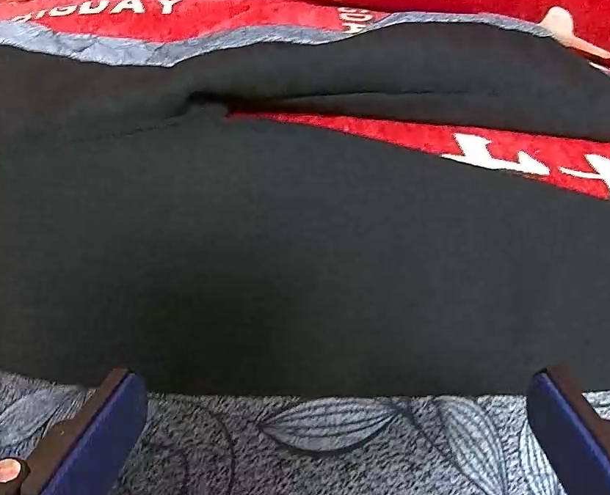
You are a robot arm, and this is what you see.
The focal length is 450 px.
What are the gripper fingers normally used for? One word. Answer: Grasping
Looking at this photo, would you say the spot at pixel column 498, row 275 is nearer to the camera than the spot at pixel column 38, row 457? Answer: no
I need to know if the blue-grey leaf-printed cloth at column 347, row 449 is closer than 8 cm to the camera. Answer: no
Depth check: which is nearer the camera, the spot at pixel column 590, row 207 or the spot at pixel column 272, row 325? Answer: the spot at pixel column 272, row 325
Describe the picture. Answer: A dark, folded piece of fabric lies over a red cloth with white lettering and a grey leaf-patterned cloth, with two gripper fingers at the lower corners.
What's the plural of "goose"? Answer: Geese
